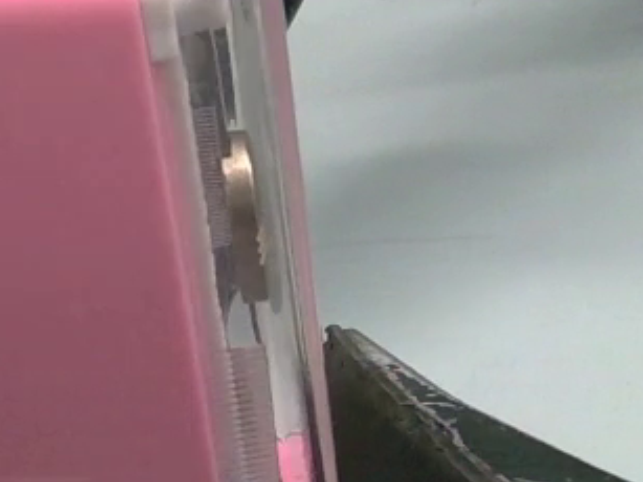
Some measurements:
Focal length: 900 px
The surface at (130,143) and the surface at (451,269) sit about 404 millimeters from each other.
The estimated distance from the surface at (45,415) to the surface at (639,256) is 426 millimeters.
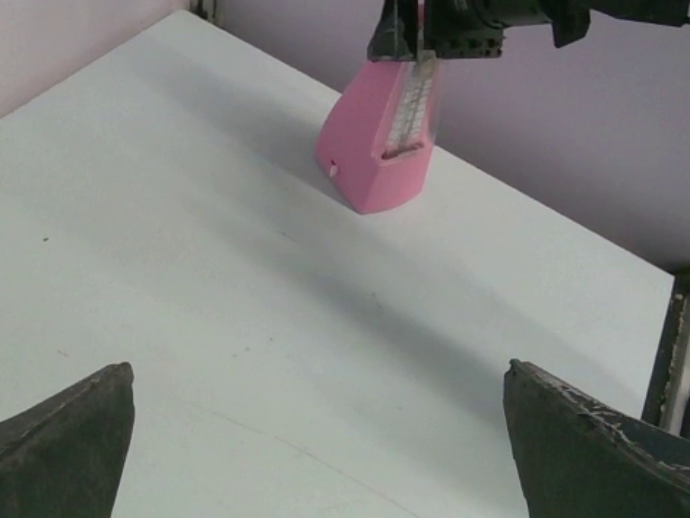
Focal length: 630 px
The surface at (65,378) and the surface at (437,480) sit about 314 millimeters from each other.
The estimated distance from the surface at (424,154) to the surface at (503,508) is 360 millimeters.
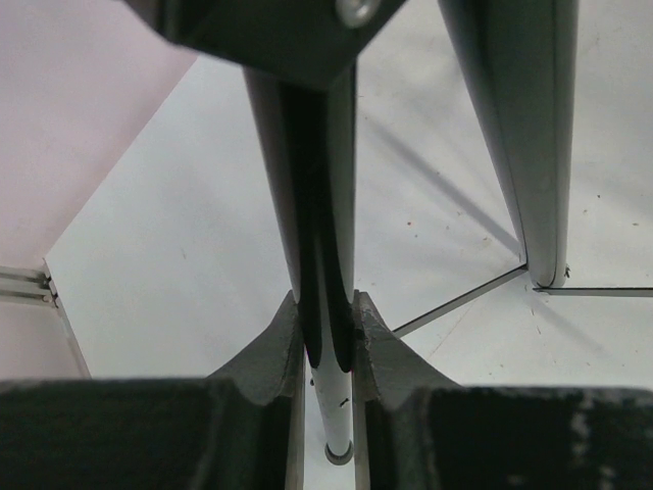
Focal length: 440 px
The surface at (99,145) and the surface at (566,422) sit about 561 millimeters from each other.
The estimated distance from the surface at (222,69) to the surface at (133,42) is 93 millimeters.
